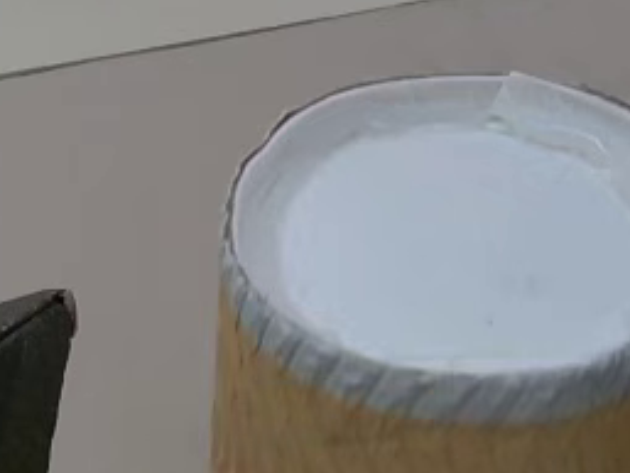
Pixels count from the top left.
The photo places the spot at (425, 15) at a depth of 312 mm.
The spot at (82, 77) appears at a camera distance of 288 mm.
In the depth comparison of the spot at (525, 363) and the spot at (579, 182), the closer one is the spot at (525, 363).
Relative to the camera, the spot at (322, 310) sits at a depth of 95 mm.
